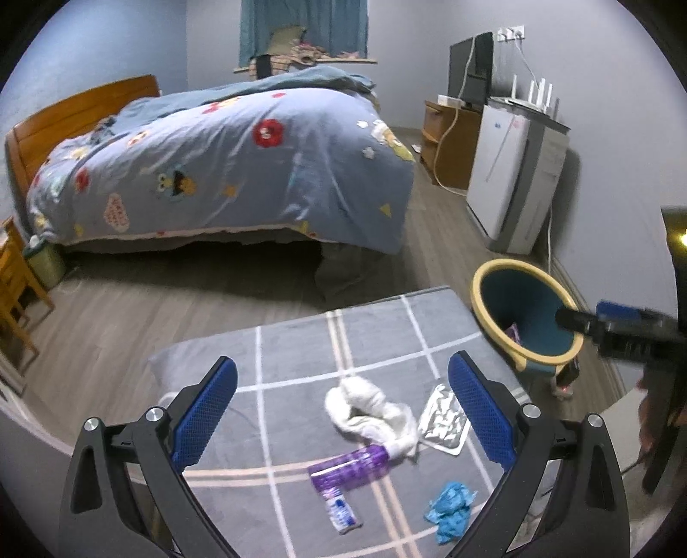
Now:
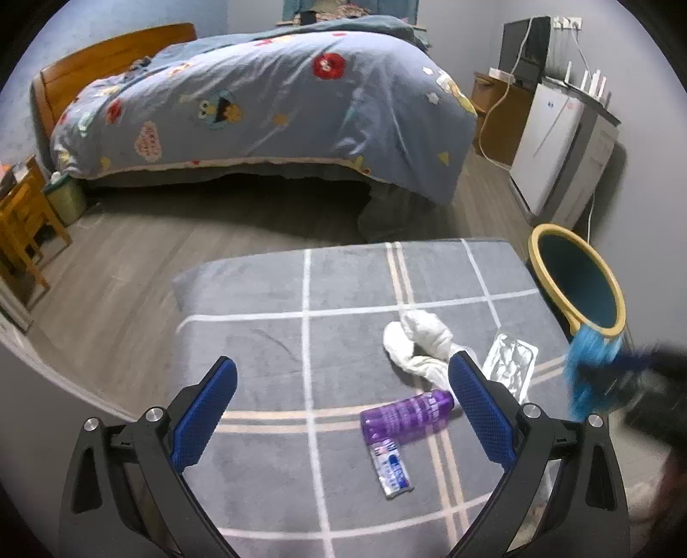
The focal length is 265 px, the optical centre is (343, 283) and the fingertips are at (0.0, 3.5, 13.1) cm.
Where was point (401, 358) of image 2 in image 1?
[339, 421]
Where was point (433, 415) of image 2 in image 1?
[369, 467]
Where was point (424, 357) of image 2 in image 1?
[362, 417]
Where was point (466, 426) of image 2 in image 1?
[407, 471]
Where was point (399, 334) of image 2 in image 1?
[339, 399]
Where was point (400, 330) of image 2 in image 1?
[339, 395]
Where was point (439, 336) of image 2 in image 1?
[372, 399]
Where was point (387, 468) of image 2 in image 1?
[335, 510]
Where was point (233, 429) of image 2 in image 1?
[211, 483]
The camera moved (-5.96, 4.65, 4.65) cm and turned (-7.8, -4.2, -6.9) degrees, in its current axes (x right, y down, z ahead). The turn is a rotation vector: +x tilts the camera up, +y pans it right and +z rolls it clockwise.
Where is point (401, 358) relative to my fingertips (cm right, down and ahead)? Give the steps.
Same point in image 1: (339, 421)
Lens distortion: too large to triangulate
Depth ≈ 25.9 cm
Right of the camera ≈ 5.9 cm
Down from the camera ≈ 7.7 cm
From the fingertips = (right, down, depth) - fingertips = (5.9, 7.7, 25.9) - (0.0, 3.5, 13.1) = (5.9, 4.2, 12.8) cm
If I closed now, would that point be between the fingertips? no
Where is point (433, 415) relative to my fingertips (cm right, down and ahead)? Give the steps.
Same point in image 1: (369, 467)
Lens distortion: too large to triangulate
Depth ≈ 21.2 cm
Right of the camera ≈ 8.3 cm
Down from the camera ≈ 12.2 cm
From the fingertips = (right, down, depth) - fingertips = (8.3, 12.2, 21.2) - (0.0, 3.5, 13.1) = (8.3, 8.7, 8.1) cm
If I closed now, would that point be between the fingertips? no
